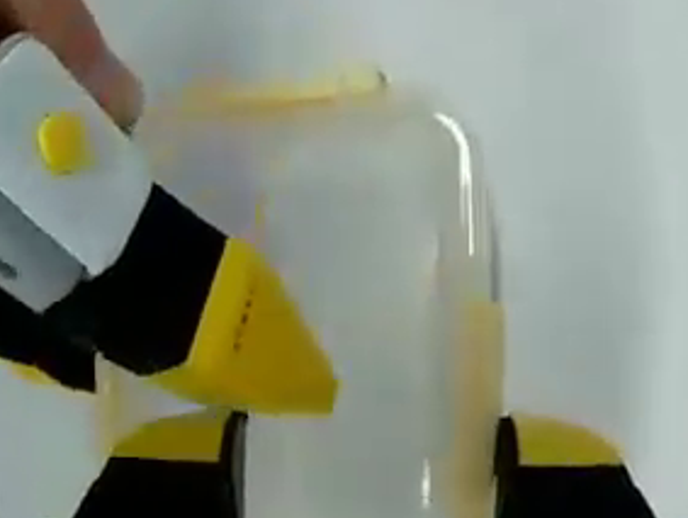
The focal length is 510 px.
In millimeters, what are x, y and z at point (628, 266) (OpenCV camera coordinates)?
(106, 5, 172)

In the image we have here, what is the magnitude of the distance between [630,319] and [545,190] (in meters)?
0.06

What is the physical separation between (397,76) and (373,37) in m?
0.02

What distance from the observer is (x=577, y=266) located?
17.7cm

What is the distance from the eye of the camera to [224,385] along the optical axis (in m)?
0.08

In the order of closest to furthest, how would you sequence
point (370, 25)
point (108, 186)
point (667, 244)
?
1. point (108, 186)
2. point (667, 244)
3. point (370, 25)

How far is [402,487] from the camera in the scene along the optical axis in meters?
0.19

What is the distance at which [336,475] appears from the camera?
0.20 metres

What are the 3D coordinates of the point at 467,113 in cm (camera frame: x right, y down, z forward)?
(4.9, -5.7, 19.3)

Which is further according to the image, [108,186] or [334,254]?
[334,254]

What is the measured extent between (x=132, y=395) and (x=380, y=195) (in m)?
0.15

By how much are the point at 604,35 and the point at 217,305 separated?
19.0 centimetres

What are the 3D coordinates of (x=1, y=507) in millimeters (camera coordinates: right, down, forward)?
(-222, 172, 255)

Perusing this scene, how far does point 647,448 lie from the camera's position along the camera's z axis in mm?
164

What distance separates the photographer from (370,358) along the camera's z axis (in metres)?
0.20

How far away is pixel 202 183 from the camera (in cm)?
22.4

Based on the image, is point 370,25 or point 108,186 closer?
point 108,186

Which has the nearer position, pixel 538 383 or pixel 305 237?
pixel 538 383

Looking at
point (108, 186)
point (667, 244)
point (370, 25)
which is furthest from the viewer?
point (370, 25)

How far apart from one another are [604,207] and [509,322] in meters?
0.06

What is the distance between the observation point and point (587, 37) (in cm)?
18.0

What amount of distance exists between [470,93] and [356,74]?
0.05 m

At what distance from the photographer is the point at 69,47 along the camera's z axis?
68mm
